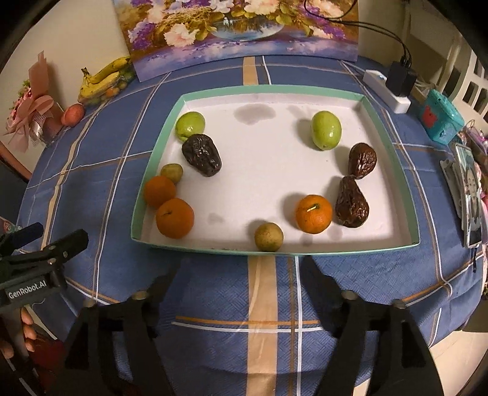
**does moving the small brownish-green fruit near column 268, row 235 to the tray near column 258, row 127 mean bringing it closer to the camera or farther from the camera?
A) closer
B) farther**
B)

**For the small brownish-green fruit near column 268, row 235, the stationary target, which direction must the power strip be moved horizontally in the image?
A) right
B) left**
B)

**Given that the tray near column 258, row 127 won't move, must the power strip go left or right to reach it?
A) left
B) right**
A)

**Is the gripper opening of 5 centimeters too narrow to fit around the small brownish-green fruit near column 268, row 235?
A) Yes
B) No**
B)

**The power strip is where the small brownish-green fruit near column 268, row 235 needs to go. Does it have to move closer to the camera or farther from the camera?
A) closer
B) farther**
B)

